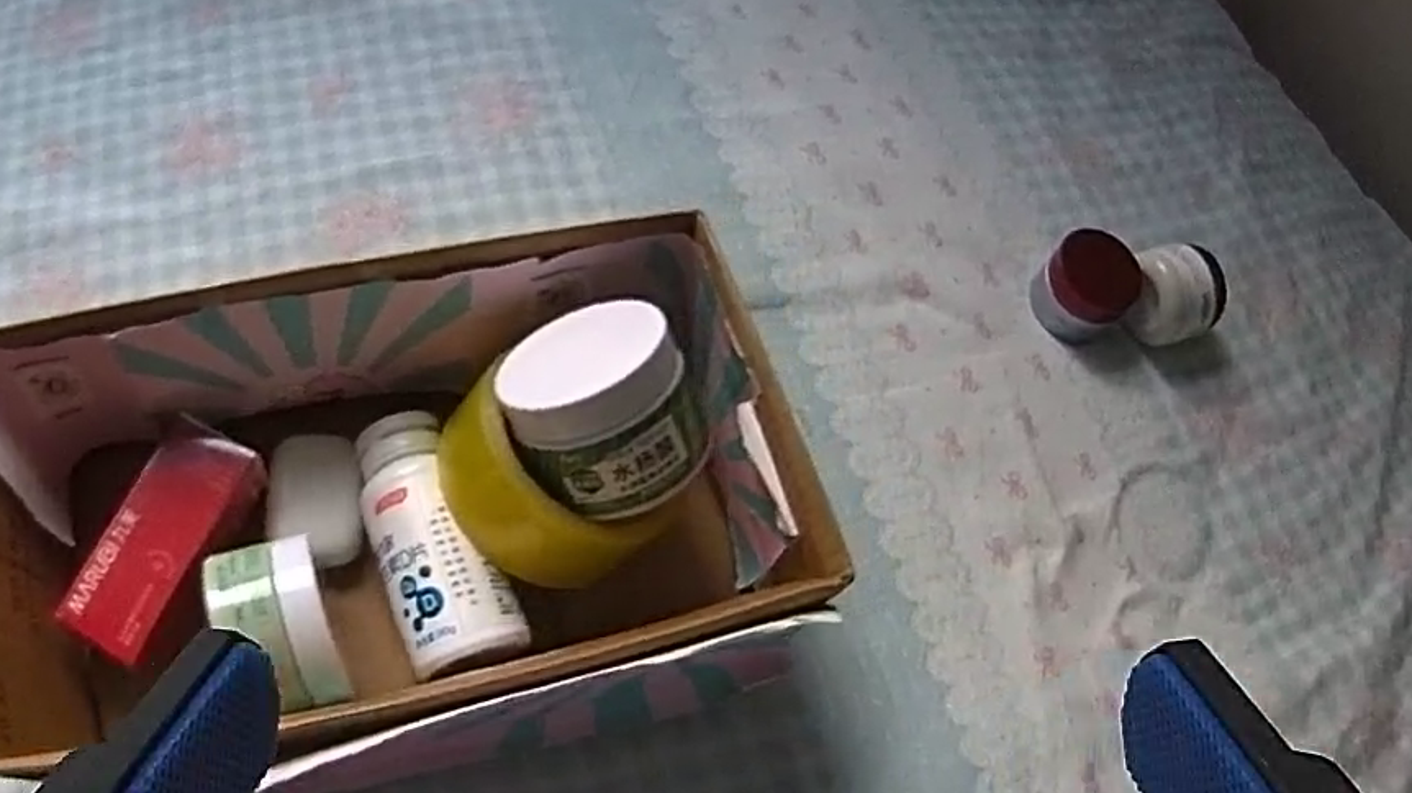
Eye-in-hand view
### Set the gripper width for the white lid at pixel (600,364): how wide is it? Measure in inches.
Approx. 2.8in.

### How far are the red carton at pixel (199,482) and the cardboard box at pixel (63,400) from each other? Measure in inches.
Approx. 3.1in.

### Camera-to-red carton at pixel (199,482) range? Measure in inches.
Approx. 15.5in.

